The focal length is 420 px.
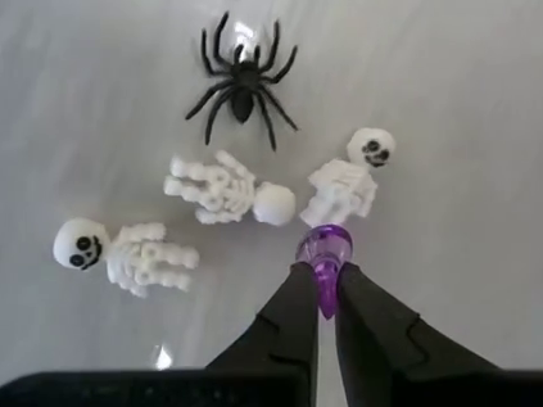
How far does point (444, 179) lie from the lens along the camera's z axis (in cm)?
14.2

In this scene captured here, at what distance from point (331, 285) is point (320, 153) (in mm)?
47

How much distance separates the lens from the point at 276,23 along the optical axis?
0.112m

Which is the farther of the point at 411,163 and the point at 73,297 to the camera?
the point at 411,163

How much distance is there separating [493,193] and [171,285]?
0.118 meters

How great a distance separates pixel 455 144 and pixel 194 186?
0.089 metres

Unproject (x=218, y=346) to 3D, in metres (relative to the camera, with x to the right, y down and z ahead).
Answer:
(-0.017, 0.046, 0.133)

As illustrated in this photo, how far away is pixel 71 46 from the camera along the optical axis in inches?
3.98

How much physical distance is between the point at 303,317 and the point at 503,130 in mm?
115

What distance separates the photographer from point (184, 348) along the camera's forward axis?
129 millimetres

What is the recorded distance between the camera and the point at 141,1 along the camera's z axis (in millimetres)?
103

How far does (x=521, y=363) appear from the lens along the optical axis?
0.180 m

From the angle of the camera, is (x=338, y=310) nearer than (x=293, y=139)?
Yes

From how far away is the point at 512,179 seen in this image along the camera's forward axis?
0.152 m

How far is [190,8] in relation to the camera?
0.106m

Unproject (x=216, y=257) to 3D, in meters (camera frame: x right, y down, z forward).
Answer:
(-0.016, 0.016, 0.124)

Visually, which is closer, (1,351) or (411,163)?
(1,351)

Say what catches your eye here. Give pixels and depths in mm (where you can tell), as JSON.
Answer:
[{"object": "purple trinket", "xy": [324, 248]}, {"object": "black spider", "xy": [243, 78], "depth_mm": 113}]
